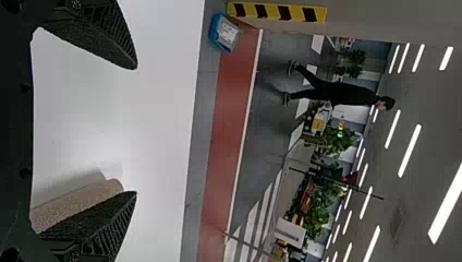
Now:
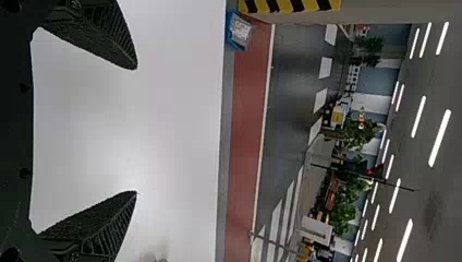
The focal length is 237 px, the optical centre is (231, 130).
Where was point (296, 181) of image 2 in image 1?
[274, 184]
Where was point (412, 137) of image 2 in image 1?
[385, 147]
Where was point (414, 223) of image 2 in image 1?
[381, 229]
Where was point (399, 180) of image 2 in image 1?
[371, 188]
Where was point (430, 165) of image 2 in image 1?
[400, 176]
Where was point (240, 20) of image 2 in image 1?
[227, 22]
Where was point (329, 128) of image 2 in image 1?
[310, 134]
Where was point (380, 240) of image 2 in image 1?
[350, 244]
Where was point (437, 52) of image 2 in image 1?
[413, 70]
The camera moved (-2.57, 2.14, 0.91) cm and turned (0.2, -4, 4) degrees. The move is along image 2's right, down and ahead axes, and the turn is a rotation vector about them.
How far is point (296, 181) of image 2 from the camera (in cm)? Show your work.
Same point in image 1: (274, 184)
Lens distortion: small
Corrected for the turn = (274, 184) rotated by (-0.2, 4, -4) degrees = (295, 182)
Parallax in x = 295 − 296 = -1 px, too small to triangulate
Depth by eye ≈ 617.9 cm
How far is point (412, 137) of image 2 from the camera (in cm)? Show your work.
Same point in image 1: (385, 147)
Lens distortion: small
Corrected for the turn = (385, 147) rotated by (-0.2, 4, -4) degrees = (411, 137)
Parallax in x = 411 − 412 = -1 px, too small to triangulate
Depth by eye ≈ 718.1 cm
